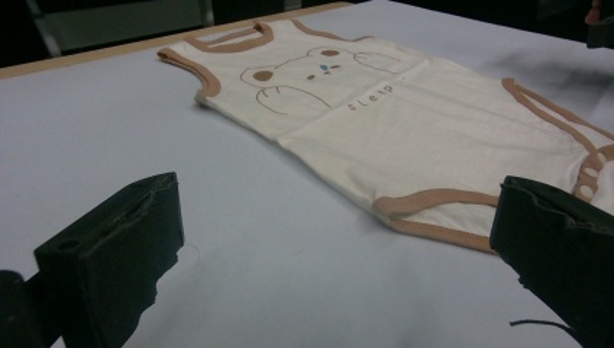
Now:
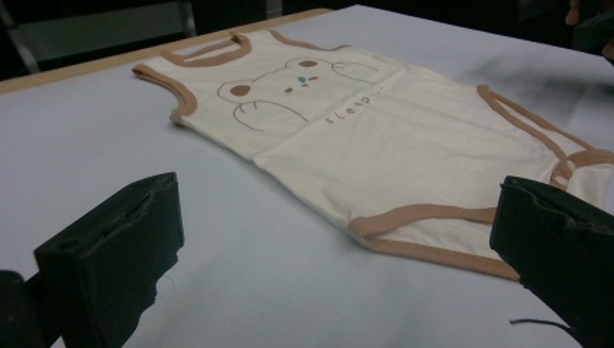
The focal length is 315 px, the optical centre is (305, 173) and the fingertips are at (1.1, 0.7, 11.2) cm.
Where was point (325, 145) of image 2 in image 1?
[348, 130]
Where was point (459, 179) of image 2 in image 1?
[484, 166]
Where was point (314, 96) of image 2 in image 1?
[337, 83]
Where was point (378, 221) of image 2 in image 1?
[403, 202]
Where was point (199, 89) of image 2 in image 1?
[222, 73]
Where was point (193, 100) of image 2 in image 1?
[216, 83]
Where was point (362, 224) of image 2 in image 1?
[387, 204]
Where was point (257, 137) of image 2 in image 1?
[280, 119]
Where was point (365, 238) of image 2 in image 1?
[390, 218]
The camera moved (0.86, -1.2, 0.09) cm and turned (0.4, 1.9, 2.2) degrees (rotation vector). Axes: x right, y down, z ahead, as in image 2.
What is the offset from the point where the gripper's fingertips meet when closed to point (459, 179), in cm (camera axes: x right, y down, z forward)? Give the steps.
Match in image 1: (484, 166)
Lens distortion: small
Without the rotation = (484, 166) rotated by (-0.4, -1.9, -2.2) degrees = (470, 162)
Disparity in y = 162 - 179 = -17 px
Pixels from centre = 162 - 173 = -11 px
Depth = (focal length * move down - pixels from centre * move ahead) / disparity = (315 * (-1.2) - (-11) * 0.09) / (-17) = (-378 - (-0.99)) / (-17) = -377.01 / (-17) = 22.2 cm
Right of the camera = (x - centre x) * depth / focal length = (459 - 305) * 22.2 / 315 = 10.9 cm
Down from the camera = (y - centre y) * depth / focal length = (179 - 173) * 22.2 / 315 = 0.4 cm
From the fingertips = (right, down, depth) - fingertips = (10.9, 0.4, 22.2) - (1.1, 0.7, 11.2) = (9.8, -0.3, 11.0) cm
Would the fingertips close on that exact spot? no
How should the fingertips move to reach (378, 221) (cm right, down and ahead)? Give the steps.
Match in image 1: (403, 202)
Lens distortion: small
Without the rotation = (403, 202) rotated by (-0.4, -1.9, -2.2) degrees = (393, 200)
Disparity in y = 200 - 221 = -21 px
Pixels from centre = 200 - 173 = 27 px
Depth = (focal length * move down - pixels from centre * move ahead) / disparity = (315 * (-1.2) - 27 * 0.09) / (-21) = (-378 - 2.43) / (-21) = -380.43 / (-21) = 18.1 cm
Right of the camera = (x - centre x) * depth / focal length = (378 - 305) * 18.1 / 315 = 4.2 cm
Down from the camera = (y - centre y) * depth / focal length = (221 - 173) * 18.1 / 315 = 2.8 cm
From the fingertips = (right, down, depth) - fingertips = (4.2, 2.8, 18.1) - (1.1, 0.7, 11.2) = (3.1, 2.1, 6.9) cm
Would the fingertips close on that exact spot? no
